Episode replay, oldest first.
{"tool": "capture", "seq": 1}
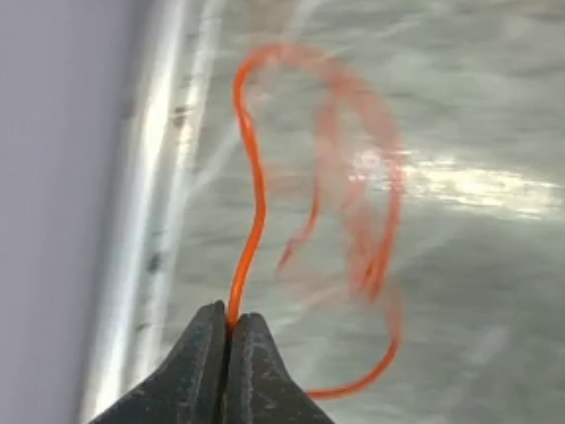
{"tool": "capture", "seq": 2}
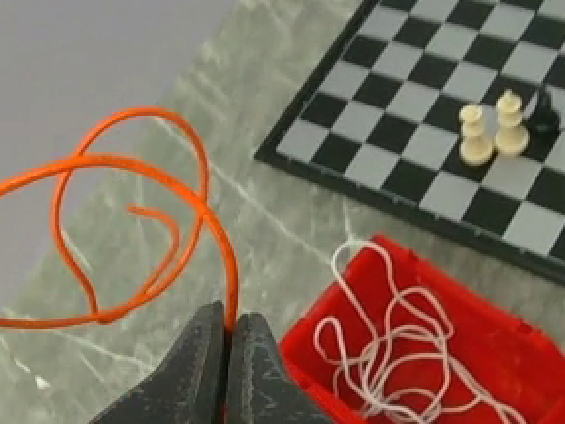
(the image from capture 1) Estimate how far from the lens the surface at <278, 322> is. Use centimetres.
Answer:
30 cm
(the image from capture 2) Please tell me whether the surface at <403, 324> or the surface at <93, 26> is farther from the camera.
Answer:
the surface at <93, 26>
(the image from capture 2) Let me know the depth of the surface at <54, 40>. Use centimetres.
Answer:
67 cm
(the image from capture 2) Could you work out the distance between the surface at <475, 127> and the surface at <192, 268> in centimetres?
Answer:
27 cm
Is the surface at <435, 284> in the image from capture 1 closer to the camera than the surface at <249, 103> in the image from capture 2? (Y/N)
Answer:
Y
